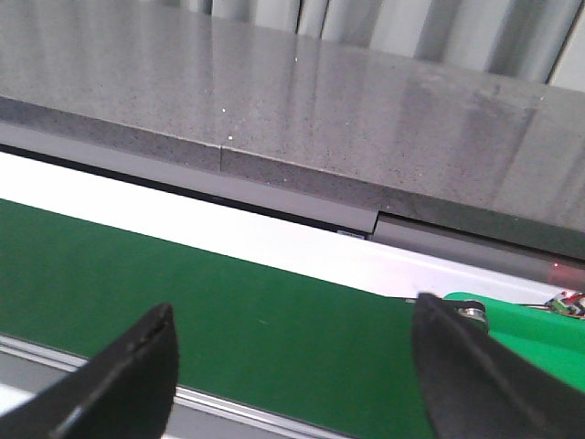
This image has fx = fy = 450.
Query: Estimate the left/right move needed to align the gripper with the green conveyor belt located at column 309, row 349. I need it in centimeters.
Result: 1.3 centimeters right, more or less.
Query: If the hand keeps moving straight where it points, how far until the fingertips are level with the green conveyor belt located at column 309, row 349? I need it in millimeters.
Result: Something like 207 millimeters.
